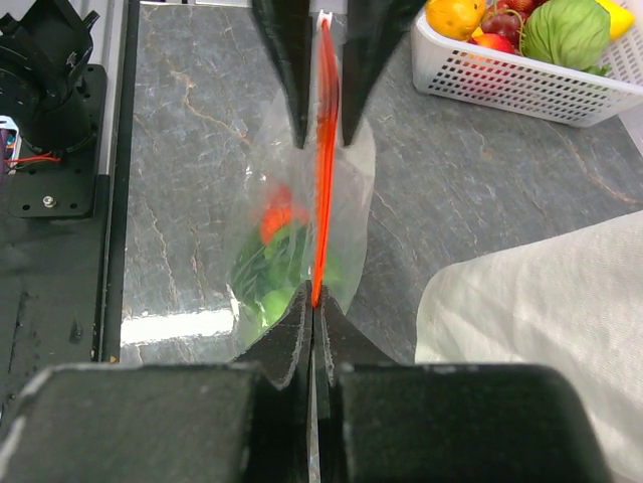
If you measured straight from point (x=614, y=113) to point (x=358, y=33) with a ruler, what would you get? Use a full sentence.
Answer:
From point (x=614, y=113) to point (x=358, y=33) it is 0.524 metres.
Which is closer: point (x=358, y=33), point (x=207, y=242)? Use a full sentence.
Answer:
Comparing point (x=358, y=33) and point (x=207, y=242), the smaller distance from the camera belongs to point (x=358, y=33).
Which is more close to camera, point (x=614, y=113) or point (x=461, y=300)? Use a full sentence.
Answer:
Between point (x=614, y=113) and point (x=461, y=300), the one closer to the camera is point (x=461, y=300).
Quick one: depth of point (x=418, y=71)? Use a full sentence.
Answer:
Point (x=418, y=71) has a depth from the camera of 0.518 metres.
